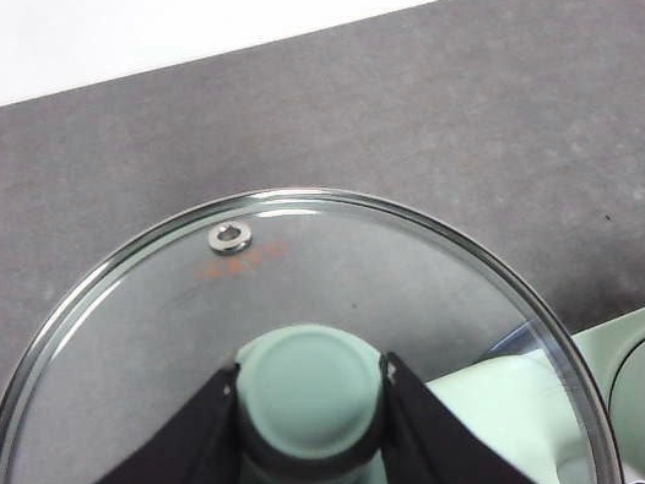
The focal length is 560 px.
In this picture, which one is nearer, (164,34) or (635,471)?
(635,471)

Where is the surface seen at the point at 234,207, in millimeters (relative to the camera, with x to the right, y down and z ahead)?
(-27, -11, 170)

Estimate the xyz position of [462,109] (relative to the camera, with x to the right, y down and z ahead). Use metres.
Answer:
(0.128, -0.121, 0.512)

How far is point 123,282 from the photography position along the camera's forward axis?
15.6cm

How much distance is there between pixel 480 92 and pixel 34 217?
401 mm

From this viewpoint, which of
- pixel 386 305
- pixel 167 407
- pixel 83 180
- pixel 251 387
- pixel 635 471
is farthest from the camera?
pixel 83 180

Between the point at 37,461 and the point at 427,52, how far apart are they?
0.51m

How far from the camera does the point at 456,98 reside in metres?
0.52

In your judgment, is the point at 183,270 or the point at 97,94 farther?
the point at 97,94

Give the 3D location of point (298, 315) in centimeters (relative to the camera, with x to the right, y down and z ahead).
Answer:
(-0.7, 2.1, 15.9)

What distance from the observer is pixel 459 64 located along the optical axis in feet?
1.78

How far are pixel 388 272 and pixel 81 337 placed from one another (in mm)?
88

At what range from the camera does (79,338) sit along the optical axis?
0.489 ft

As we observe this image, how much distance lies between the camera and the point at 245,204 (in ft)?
0.56

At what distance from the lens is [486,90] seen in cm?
52.6

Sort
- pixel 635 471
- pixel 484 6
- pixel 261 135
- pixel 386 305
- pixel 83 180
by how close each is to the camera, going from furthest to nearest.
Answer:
pixel 484 6 > pixel 261 135 > pixel 83 180 > pixel 635 471 > pixel 386 305

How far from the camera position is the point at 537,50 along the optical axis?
555mm

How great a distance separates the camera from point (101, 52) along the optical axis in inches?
18.90

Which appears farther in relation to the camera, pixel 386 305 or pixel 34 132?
pixel 34 132

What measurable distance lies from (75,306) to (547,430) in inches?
7.62

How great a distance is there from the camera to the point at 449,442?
0.276 feet

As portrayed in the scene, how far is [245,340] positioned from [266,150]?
0.35 meters

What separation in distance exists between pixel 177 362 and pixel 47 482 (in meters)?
0.04
